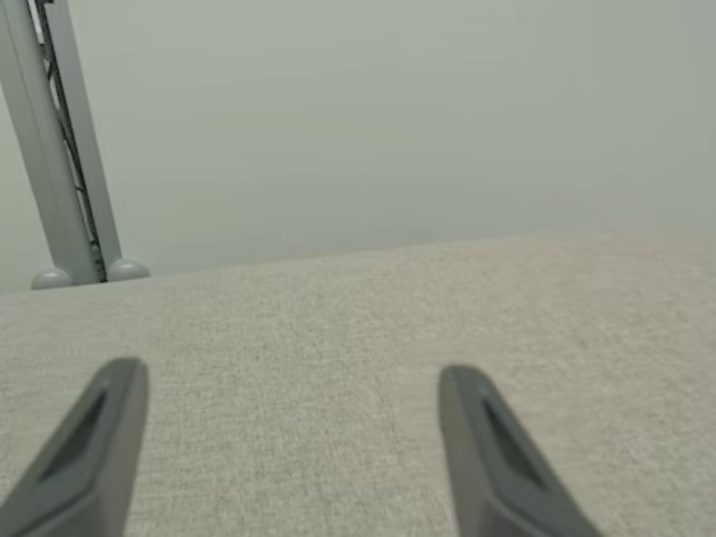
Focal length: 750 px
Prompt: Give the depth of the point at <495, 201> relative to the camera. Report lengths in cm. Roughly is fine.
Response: 69

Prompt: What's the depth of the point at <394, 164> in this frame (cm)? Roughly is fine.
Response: 66

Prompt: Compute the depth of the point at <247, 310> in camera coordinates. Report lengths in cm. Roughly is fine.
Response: 35

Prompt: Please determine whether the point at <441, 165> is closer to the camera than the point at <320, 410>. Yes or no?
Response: no

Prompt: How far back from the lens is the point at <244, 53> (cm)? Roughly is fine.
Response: 61

